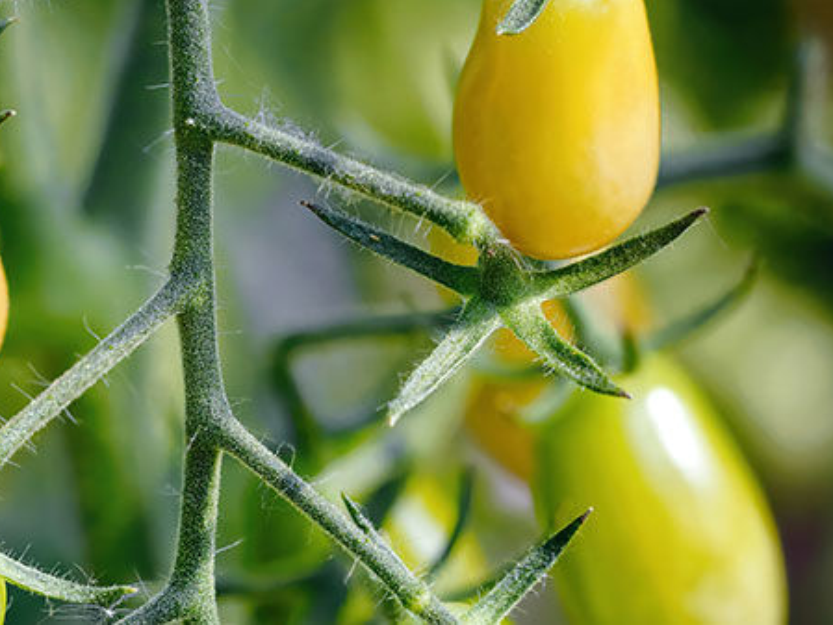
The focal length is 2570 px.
Prompt: Can you tell how far the tomato calyx near (503, 299) is from the camera? Measure in cm. Format: JSON
Response: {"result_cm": 29.5}

Prompt: Can you tell how far the thick green stem near (56, 405) is from the camera? Measure in cm. Format: JSON
Response: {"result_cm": 29.5}

Prompt: Can you tell how far the point at (99, 305) is from the camera? Measure in cm. Format: JSON
Response: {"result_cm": 40.5}

